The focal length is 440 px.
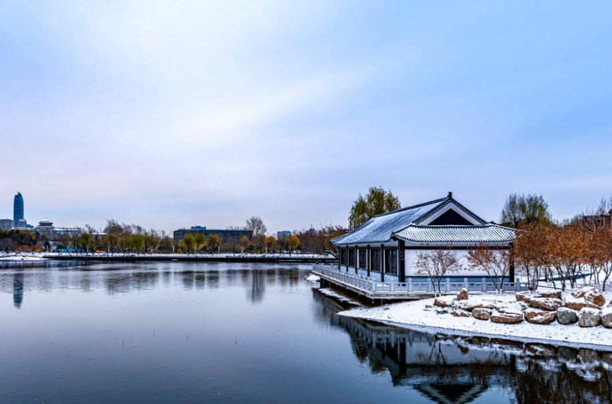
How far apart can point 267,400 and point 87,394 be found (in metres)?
5.33

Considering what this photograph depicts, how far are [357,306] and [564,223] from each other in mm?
66064

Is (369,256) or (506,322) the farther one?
(369,256)

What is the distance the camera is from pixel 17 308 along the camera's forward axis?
93.4ft

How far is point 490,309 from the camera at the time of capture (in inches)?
851

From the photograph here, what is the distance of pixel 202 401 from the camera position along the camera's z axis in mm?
12203

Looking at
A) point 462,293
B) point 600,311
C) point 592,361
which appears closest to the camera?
point 592,361

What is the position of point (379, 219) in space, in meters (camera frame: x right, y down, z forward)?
(7.61, 1.79, 44.91)

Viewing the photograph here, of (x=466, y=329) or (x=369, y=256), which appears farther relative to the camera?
(x=369, y=256)

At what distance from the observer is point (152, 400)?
40.1 ft

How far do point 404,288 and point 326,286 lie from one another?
17.3 m

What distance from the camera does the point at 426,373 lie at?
14961 millimetres

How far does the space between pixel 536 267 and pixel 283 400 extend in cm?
1873

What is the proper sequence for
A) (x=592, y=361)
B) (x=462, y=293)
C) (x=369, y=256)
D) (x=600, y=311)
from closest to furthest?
(x=592, y=361)
(x=600, y=311)
(x=462, y=293)
(x=369, y=256)

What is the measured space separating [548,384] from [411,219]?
1910 cm

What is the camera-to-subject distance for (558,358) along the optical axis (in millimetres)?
16297

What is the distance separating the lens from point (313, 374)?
14836mm

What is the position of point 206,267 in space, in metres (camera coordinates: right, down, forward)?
(-17.25, 11.31, 75.25)

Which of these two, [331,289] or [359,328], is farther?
[331,289]

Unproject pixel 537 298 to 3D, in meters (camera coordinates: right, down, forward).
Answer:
(11.19, 4.68, 21.06)

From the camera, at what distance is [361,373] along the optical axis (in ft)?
49.5

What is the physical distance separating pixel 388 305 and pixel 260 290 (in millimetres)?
16728

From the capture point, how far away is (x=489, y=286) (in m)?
27.0
